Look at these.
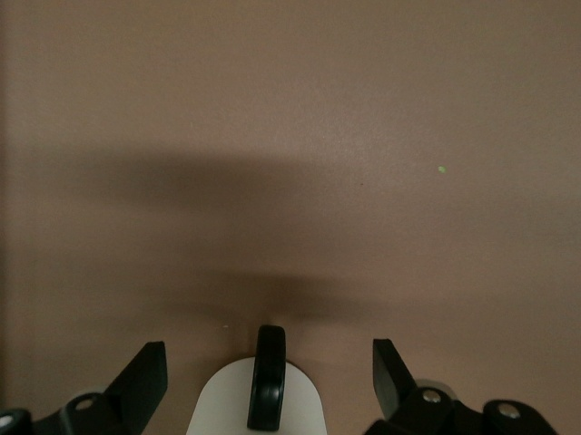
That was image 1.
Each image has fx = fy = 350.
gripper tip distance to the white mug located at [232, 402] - 63 mm
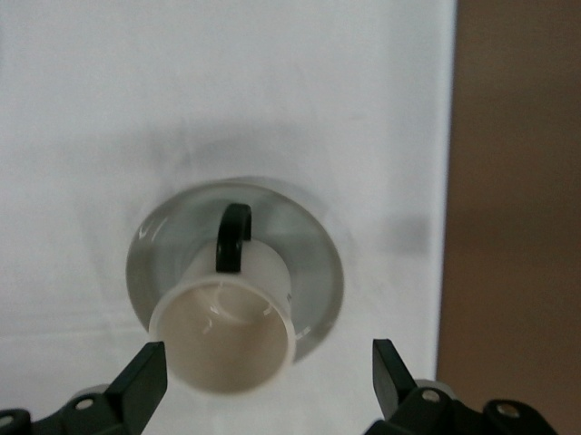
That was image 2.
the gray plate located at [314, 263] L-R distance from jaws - 29 mm to the right
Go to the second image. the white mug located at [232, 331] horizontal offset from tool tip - 40 mm to the left
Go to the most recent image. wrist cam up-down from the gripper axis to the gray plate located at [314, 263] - 8 mm up
